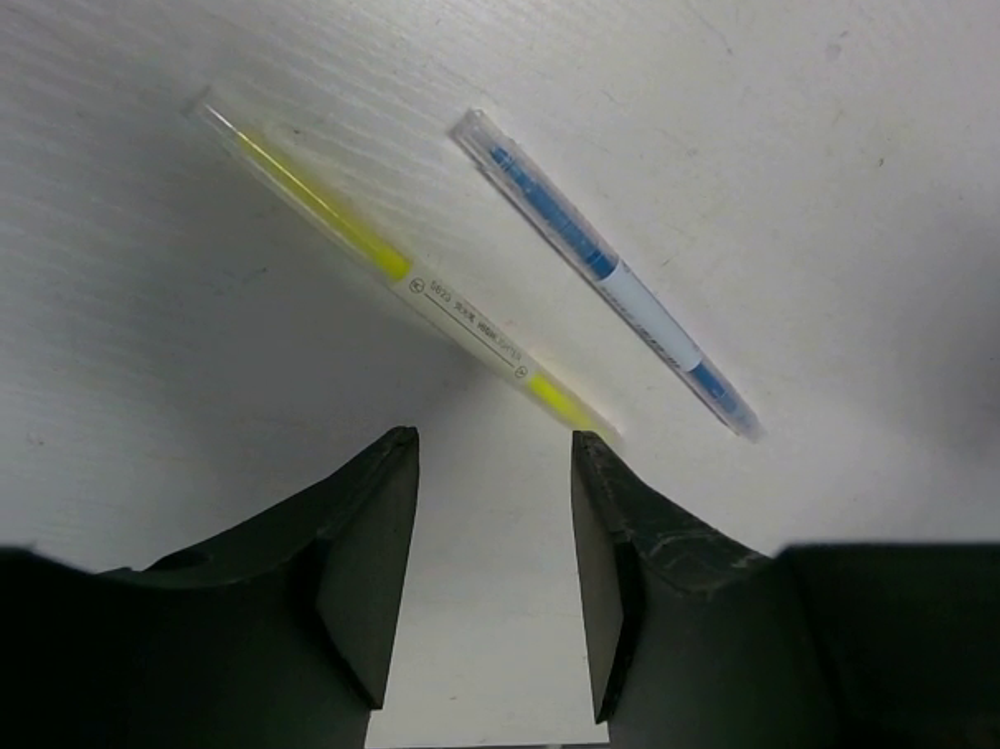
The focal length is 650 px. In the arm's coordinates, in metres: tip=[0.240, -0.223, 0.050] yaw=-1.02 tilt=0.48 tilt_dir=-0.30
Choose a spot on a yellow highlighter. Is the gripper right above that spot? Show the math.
Yellow highlighter: at (413, 281)
Where the gripper would land: (448, 363)
Offset right in the image ≈ -0.008 m
Offset up in the image ≈ 0.027 m
Image right, in the arm's axes = (cos(yaw), sin(yaw)) = (cos(-1.02), sin(-1.02)) = (0.523, -0.852)
Image up, in the arm's axes = (-sin(yaw), cos(yaw)) = (0.852, 0.523)
Move = offset right × image right + offset up × image up = -0.008 × (0.523, -0.852) + 0.027 × (0.852, 0.523) = (0.019, 0.021) m
Target = tip + move = (0.240, -0.223) + (0.019, 0.021) = (0.259, -0.202) m
Distance to move = √(0.019² + 0.021²) = 0.028 m
Lined up (within 0.02 m)? 0.028 ≥ 0.02, so no
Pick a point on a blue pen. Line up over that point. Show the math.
Blue pen: at (497, 154)
Where the gripper would land: (448, 363)
Offset right in the image ≈ 0.013 m
Offset up in the image ≈ 0.056 m
Image right, in the arm's axes = (cos(yaw), sin(yaw)) = (cos(-1.02), sin(-1.02)) = (0.523, -0.852)
Image up, in the arm's axes = (-sin(yaw), cos(yaw)) = (0.852, 0.523)
Move = offset right × image right + offset up × image up = 0.013 × (0.523, -0.852) + 0.056 × (0.852, 0.523) = (0.055, 0.018) m
Target = tip + move = (0.240, -0.223) + (0.055, 0.018) = (0.295, -0.205) m
Distance to move = √(0.055² + 0.018²) = 0.058 m
Lined up already (within 0.02 m)? 0.058 ≥ 0.02, so no
